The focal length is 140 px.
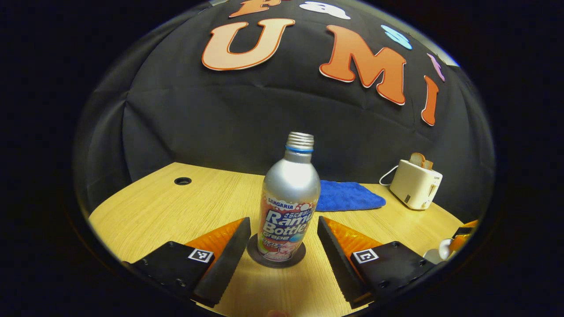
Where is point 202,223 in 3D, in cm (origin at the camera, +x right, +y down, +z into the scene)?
(-13.6, 12.2, 19.2)

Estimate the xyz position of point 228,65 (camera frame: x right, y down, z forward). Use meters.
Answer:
(-0.141, -0.287, 0.268)

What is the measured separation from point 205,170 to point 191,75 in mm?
341

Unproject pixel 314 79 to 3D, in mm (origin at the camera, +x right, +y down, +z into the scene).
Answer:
(86, -249, 310)

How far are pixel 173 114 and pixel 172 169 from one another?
20.0cm

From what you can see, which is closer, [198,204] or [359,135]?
[198,204]

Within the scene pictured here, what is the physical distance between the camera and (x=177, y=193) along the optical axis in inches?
9.89

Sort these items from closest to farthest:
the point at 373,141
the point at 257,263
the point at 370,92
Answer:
1. the point at 257,263
2. the point at 370,92
3. the point at 373,141

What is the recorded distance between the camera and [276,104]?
33.7 cm

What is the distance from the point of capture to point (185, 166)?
39.3cm

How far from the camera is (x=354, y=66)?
288 millimetres

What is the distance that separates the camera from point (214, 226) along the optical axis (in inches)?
7.66

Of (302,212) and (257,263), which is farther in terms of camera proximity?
(257,263)

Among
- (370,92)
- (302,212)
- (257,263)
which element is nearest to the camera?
(302,212)

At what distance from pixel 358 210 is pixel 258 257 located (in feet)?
0.898

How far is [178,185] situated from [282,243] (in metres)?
0.312

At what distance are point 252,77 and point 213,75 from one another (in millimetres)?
110

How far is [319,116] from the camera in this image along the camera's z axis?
0.361m

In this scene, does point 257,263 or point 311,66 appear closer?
point 257,263

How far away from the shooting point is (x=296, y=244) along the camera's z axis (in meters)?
0.132

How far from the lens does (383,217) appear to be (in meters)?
0.269

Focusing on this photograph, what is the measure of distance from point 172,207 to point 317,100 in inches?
17.73

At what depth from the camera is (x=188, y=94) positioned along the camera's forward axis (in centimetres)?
29.1
